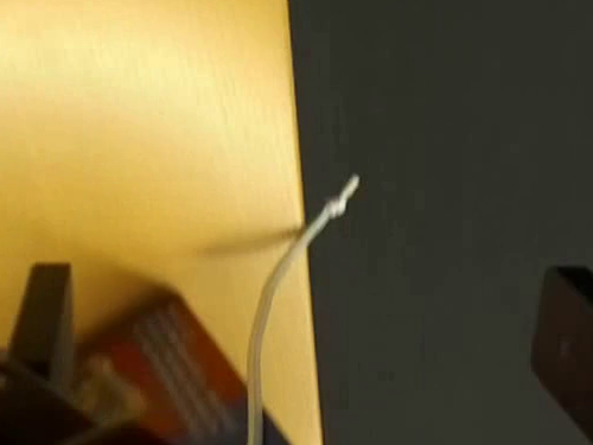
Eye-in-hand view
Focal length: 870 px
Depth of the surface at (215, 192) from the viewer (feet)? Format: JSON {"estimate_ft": 1.7}
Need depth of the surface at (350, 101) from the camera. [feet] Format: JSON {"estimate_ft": 5.2}
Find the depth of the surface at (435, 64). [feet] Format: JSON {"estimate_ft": 5.3}
